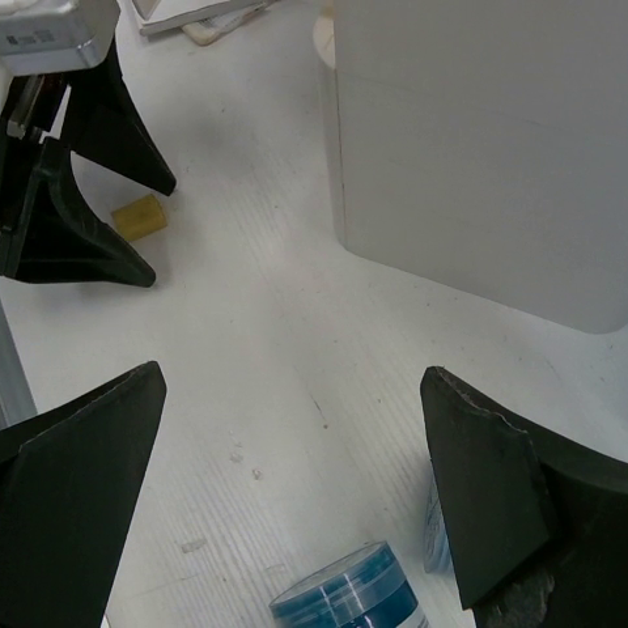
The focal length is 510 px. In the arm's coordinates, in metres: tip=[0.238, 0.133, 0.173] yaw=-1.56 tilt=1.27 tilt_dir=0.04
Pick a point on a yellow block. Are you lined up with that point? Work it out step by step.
Yellow block: at (139, 219)
Where the gripper would land if lowered straight down: (319, 451)
Offset right in the picture: about -0.123 m
Offset up in the picture: about 0.152 m
Picture right, in the arm's axes = (cos(yaw), sin(yaw)) = (cos(-1.56), sin(-1.56)) = (0.011, -1.000)
Picture up, in the arm's axes = (-sin(yaw), cos(yaw)) = (1.000, 0.011)
Move = offset right * picture right + offset up * picture up = -0.123 * (0.011, -1.000) + 0.152 * (1.000, 0.011) = (0.151, 0.125) m
Goal = tip + move = (0.238, 0.133) + (0.151, 0.125) = (0.389, 0.258) m
Distance to move = sqrt(0.151^2 + 0.125^2) = 0.196 m
Lined up (within 0.02 m)? 0.196 >= 0.02, so no
